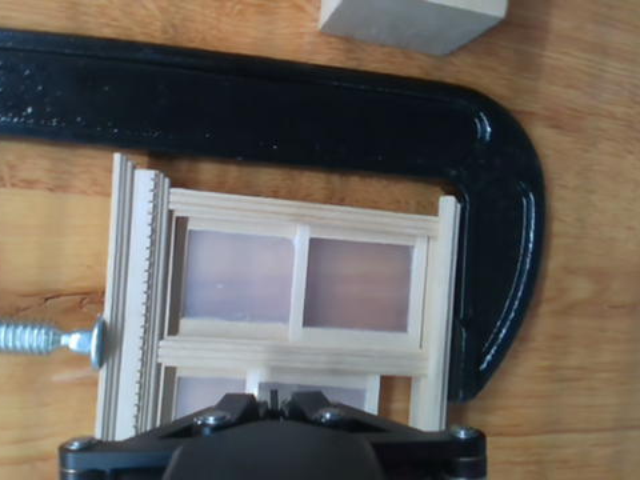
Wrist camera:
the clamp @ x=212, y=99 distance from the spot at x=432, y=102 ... 0.10 m
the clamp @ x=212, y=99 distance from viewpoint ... 0.25 m
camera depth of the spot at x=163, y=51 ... 0.25 m
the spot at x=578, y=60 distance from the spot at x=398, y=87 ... 0.10 m
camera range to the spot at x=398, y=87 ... 0.27 m
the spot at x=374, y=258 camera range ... 0.28 m
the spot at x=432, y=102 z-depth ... 0.27 m
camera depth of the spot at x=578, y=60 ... 0.30 m
